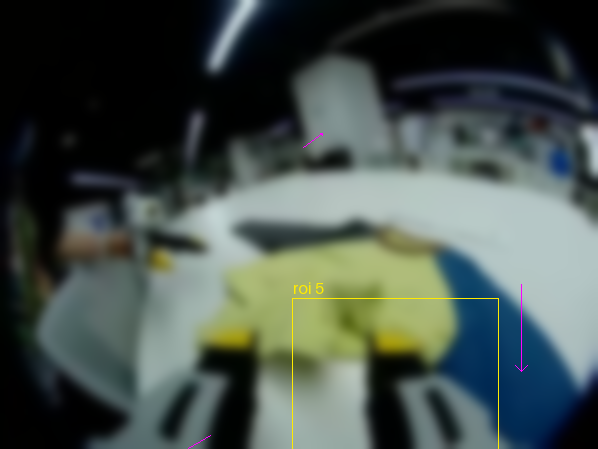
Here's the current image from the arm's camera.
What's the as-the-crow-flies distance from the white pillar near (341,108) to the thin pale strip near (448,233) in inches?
108.4
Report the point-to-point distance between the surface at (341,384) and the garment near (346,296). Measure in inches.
3.4
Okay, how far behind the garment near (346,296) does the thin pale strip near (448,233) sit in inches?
4.6
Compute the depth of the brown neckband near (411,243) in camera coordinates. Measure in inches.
11.8
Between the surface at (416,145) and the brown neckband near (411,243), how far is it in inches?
87.4
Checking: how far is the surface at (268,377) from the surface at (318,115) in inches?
129.7
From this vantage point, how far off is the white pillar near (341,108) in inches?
91.7
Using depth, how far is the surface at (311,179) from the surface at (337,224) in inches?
33.3
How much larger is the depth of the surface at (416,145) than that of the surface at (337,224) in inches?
56.4
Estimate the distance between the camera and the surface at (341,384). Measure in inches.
5.3
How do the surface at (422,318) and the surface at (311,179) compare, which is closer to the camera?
surface at (422,318)
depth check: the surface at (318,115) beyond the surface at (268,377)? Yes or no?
Yes.
